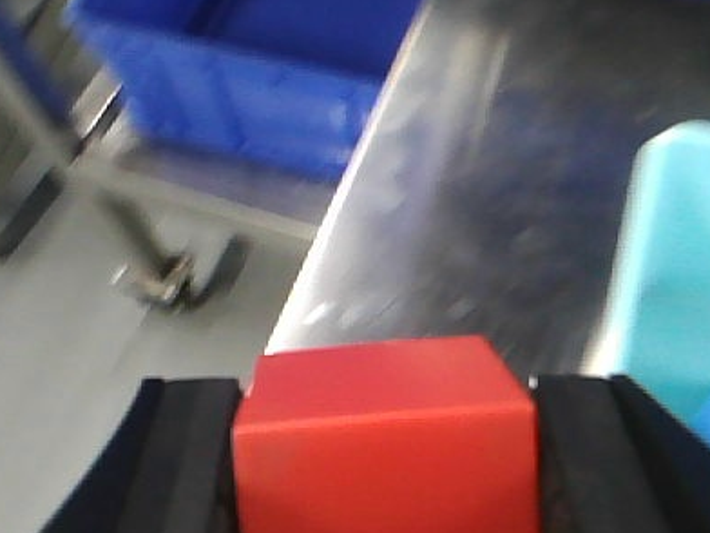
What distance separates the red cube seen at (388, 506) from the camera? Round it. 10 cm.
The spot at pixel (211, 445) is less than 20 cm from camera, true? yes
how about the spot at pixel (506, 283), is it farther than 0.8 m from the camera no
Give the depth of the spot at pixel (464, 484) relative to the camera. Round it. Depth: 10 cm.
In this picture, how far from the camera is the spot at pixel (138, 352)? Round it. 130 cm.
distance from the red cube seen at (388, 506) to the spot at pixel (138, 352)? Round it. They're about 125 cm apart.
